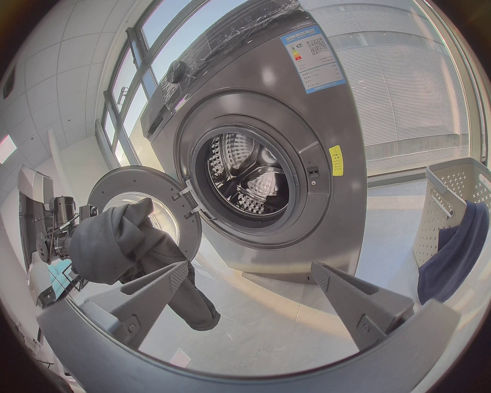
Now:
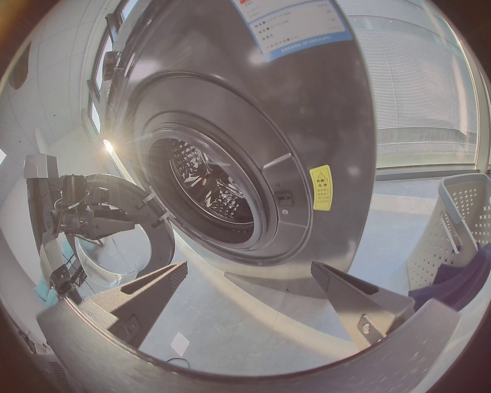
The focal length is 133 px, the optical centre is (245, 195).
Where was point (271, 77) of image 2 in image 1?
[309, 101]
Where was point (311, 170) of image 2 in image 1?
[329, 149]
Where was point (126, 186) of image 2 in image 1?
[165, 178]
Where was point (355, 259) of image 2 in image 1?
[366, 223]
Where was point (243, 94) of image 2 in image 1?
[293, 108]
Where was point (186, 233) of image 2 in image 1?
[214, 227]
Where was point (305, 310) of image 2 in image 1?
[326, 299]
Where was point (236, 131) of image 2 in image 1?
[285, 129]
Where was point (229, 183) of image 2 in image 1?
[249, 187]
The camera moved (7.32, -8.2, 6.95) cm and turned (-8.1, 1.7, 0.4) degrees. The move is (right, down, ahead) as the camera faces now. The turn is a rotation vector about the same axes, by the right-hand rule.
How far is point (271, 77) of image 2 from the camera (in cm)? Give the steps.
In image 1: (309, 101)
Lens distortion: too large to triangulate
Depth by eye ≈ 7.9 cm
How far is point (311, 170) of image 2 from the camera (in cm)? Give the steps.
In image 1: (329, 149)
Lens distortion: too large to triangulate
Depth by eye ≈ 11.6 cm
